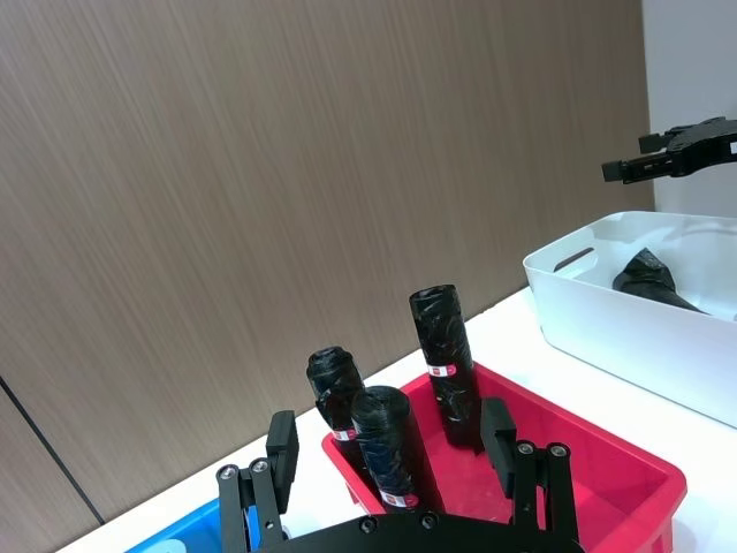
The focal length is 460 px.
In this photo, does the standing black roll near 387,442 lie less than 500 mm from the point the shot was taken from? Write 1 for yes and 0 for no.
1
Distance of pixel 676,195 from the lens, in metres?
0.816
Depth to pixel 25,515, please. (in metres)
0.479
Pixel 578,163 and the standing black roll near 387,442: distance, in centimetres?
63.4
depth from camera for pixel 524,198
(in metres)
0.708
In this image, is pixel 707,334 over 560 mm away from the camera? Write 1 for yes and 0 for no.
0
